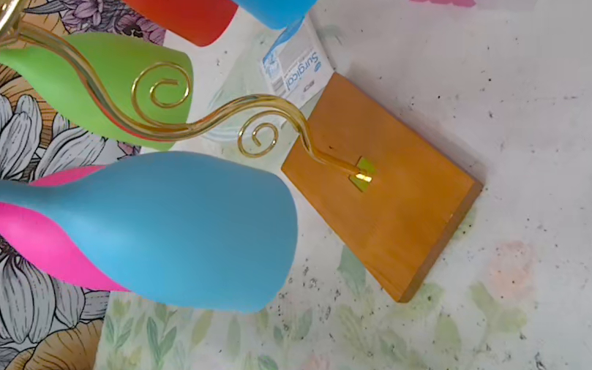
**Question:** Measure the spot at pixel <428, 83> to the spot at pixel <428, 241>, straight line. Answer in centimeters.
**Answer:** 14.7

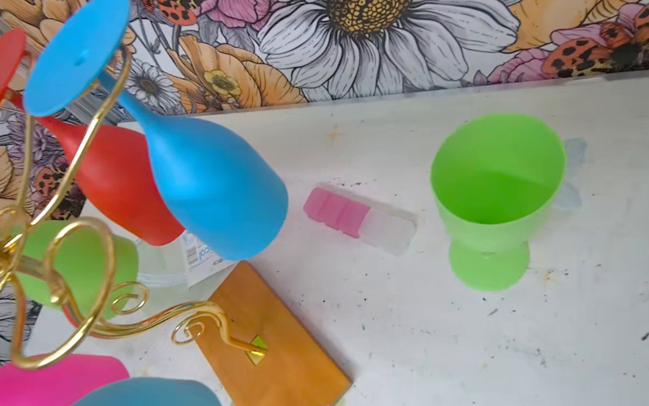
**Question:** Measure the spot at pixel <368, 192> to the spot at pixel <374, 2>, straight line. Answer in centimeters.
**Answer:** 20.5

